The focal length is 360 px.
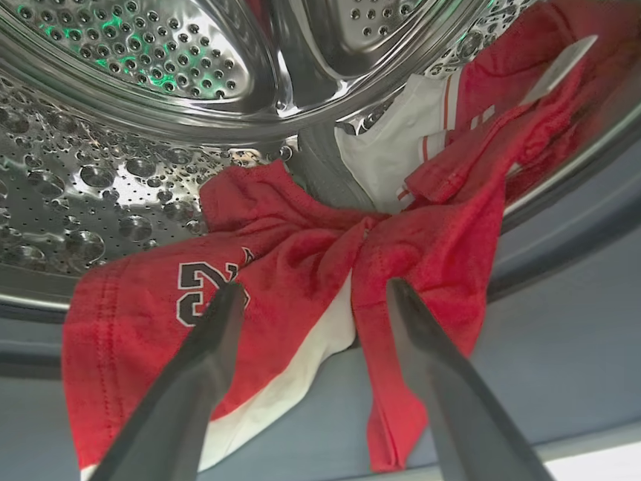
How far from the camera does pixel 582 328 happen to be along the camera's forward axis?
0.389ft

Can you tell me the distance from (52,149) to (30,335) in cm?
23.2

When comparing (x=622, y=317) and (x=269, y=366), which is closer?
(x=622, y=317)

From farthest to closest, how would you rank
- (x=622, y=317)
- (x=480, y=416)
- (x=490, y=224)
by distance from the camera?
(x=490, y=224)
(x=622, y=317)
(x=480, y=416)

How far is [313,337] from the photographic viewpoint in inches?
6.45

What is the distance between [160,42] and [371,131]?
8.66 inches

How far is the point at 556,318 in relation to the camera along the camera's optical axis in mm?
126

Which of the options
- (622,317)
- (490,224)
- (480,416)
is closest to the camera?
(480,416)

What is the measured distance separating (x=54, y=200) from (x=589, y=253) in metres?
0.35

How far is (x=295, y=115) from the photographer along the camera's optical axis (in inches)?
15.92

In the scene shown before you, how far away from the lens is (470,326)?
14.2 cm

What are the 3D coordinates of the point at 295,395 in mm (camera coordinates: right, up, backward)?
(-11, -68, -157)

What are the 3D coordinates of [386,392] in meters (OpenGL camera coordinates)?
(0.026, -0.060, -0.143)

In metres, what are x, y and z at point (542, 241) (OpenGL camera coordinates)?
(0.086, 0.000, -0.140)

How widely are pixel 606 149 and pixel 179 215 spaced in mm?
309

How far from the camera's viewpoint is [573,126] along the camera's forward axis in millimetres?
147

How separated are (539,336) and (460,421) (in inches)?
3.16

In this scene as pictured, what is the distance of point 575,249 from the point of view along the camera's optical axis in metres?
0.13

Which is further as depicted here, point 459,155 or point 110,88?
point 110,88

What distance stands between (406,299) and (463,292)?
60 millimetres

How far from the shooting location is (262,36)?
1.139 feet

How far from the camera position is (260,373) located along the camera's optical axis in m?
0.15

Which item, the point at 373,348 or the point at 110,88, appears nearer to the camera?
the point at 373,348
